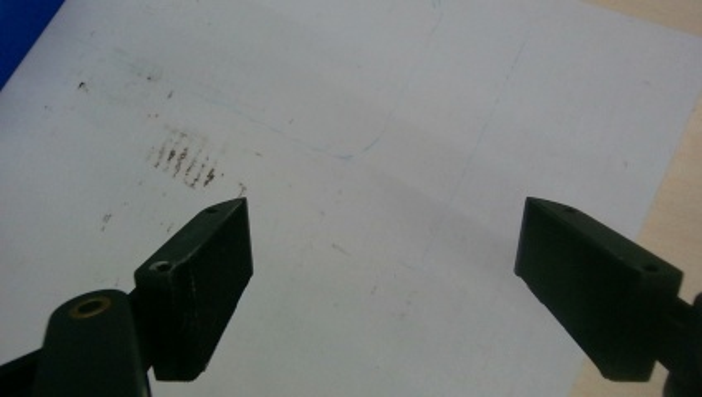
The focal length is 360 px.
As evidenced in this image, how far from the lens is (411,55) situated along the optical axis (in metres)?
0.301

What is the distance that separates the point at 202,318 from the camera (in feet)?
0.238

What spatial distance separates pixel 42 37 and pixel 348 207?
1.252ft

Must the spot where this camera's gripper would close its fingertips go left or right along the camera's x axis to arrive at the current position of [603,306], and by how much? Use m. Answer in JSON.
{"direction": "right", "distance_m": 0.043}

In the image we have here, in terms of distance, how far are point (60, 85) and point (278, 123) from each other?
0.242 metres

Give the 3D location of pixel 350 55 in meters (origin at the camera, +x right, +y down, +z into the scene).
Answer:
(0.000, -0.124, 0.311)

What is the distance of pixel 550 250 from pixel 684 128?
260 millimetres

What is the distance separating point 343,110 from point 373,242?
0.113m

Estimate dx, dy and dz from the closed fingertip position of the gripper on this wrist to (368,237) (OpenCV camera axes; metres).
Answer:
(0.005, 0.024, 0.164)

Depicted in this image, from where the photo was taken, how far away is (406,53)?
30.2cm

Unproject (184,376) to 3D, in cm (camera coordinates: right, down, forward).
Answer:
(-3.3, 3.6, 7.2)

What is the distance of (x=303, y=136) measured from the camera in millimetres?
302

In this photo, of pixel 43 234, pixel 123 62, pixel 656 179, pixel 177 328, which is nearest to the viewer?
pixel 177 328

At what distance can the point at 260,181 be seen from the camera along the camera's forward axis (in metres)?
0.301

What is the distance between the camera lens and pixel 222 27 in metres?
0.340

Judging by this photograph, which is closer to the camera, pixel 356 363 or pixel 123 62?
pixel 356 363

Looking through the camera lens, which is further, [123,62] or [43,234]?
[123,62]

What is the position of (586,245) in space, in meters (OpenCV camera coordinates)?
(0.051, 0.010, 0.077)

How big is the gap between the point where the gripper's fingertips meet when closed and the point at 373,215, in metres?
0.167

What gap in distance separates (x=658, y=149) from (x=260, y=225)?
0.301 metres

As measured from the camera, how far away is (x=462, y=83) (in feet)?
0.948

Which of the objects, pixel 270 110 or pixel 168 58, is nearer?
pixel 270 110

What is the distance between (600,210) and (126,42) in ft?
1.461

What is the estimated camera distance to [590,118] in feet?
0.875

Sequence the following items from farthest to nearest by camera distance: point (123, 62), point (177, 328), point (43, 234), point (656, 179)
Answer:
point (123, 62) → point (43, 234) → point (656, 179) → point (177, 328)

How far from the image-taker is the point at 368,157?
289 millimetres

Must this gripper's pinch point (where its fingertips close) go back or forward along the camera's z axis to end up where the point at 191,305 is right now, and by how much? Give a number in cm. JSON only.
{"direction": "back", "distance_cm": 4.3}
